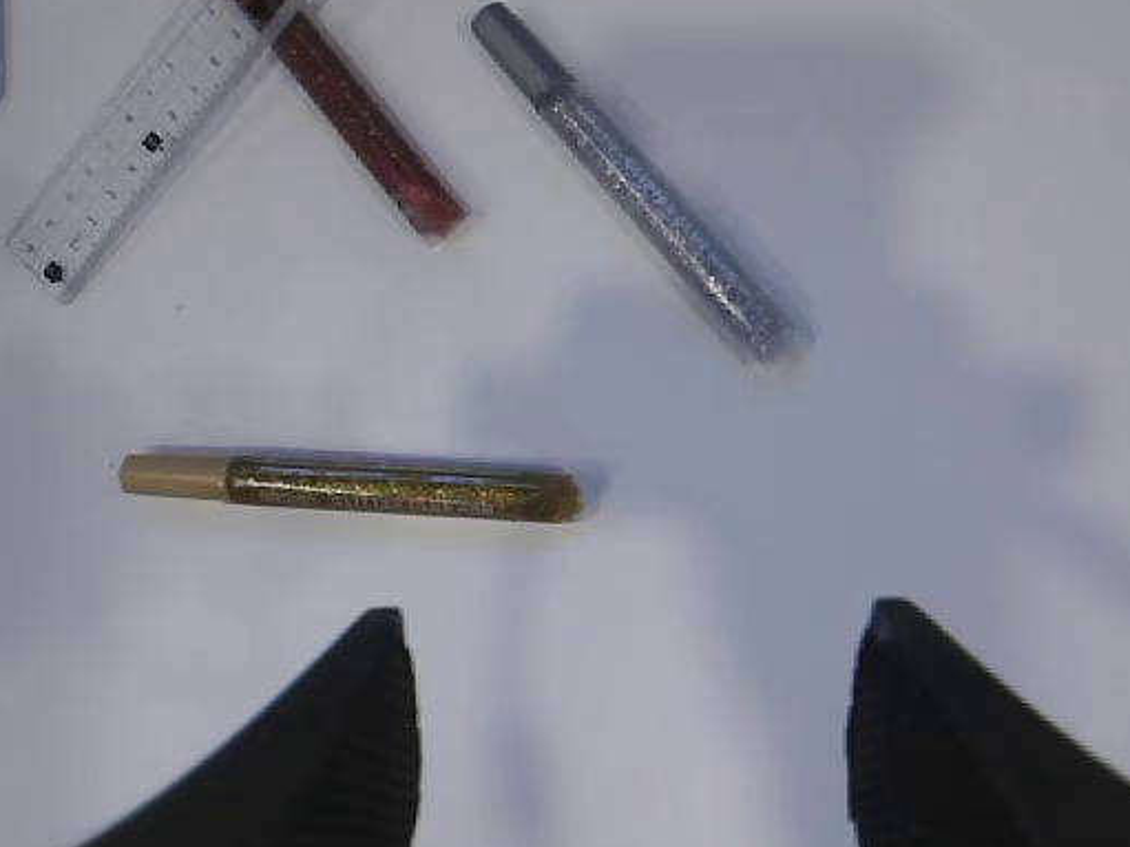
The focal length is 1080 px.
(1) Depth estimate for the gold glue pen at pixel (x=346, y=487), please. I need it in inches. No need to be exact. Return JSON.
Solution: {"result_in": 12}
